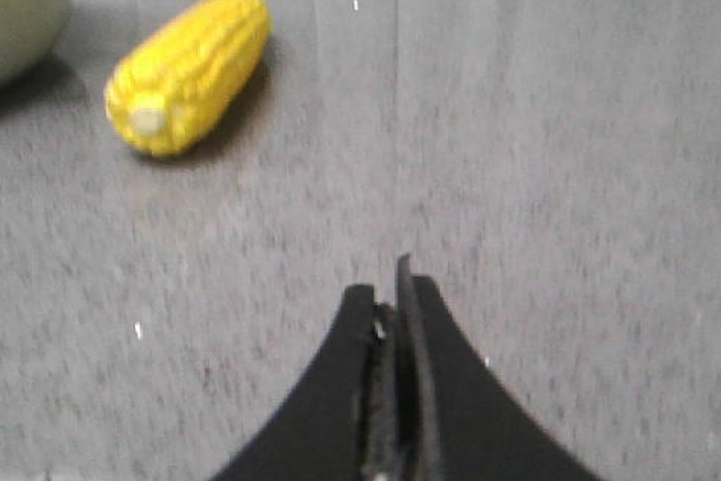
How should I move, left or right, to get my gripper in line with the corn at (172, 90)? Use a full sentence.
Relative to my fingers, the corn at (172, 90) is on my left.
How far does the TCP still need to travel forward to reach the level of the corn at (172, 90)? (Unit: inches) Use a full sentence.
The along-axis distance from the fingertips to the corn at (172, 90) works out to 8.6 inches.
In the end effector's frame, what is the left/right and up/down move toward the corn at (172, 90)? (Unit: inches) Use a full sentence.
Aligning the claw with the corn at (172, 90) in the end effector's frame takes 3.8 inches left and 1.1 inches down.
